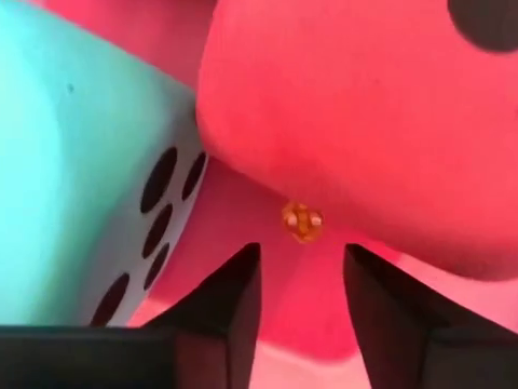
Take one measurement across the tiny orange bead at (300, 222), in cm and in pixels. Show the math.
Actual span ≈ 1.5 cm
Opposite edges: (282, 214), (320, 231)
Span in pixels = √((320 − 282)² + (231 − 214)²) = 42 px
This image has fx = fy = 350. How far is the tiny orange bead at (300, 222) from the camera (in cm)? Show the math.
Distance = focal length × actual span ÷ span in pixels = 350 × 1.5 ÷ 42 = 12.5 cm
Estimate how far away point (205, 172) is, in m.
0.13
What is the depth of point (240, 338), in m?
0.07
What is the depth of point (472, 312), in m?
0.07
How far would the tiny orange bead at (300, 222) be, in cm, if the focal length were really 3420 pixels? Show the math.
Distance = focal length × actual span ÷ span in pixels = 3420 × 1.5 ÷ 42 = 122.1 cm
